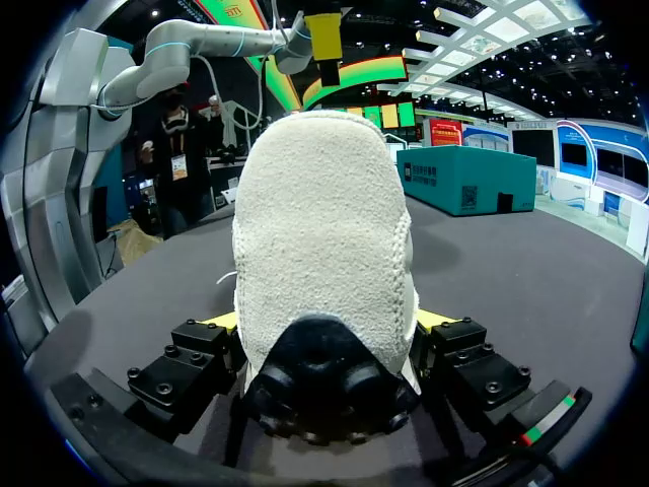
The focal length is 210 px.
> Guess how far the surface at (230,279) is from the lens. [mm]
216 mm
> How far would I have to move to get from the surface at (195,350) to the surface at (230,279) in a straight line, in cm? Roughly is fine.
17 cm
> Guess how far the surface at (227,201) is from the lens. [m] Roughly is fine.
2.01 m
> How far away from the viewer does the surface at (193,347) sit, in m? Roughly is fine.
0.06 m
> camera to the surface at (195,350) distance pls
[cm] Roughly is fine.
6 cm
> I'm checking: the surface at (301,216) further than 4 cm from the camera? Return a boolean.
True
